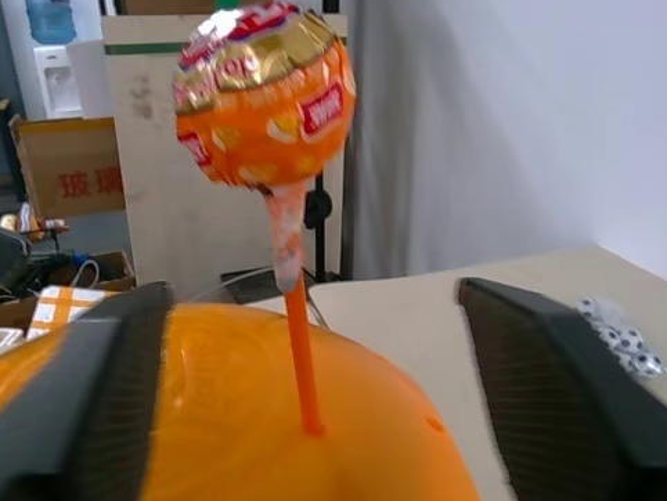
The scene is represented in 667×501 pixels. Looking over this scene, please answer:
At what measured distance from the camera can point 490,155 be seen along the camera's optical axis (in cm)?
96.8

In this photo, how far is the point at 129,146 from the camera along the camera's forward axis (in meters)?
0.959

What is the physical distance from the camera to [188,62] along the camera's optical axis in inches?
4.97

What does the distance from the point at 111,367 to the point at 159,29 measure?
0.942 m

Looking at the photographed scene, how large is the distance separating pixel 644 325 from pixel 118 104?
2.749ft

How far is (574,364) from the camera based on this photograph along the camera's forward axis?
0.231 ft

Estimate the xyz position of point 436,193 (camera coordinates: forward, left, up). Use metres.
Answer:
(1.132, -0.207, 0.116)

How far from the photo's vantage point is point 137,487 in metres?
0.074

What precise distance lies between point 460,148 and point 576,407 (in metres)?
1.008

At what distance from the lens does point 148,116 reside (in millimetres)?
943

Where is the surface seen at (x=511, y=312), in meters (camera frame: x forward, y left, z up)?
(0.086, -0.027, -0.010)

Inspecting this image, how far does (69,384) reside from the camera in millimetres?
65

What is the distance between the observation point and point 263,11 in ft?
0.414

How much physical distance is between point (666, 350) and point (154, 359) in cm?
57.2

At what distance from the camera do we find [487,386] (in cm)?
9.6

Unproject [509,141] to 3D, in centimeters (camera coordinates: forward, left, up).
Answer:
(92.5, -28.8, 17.8)
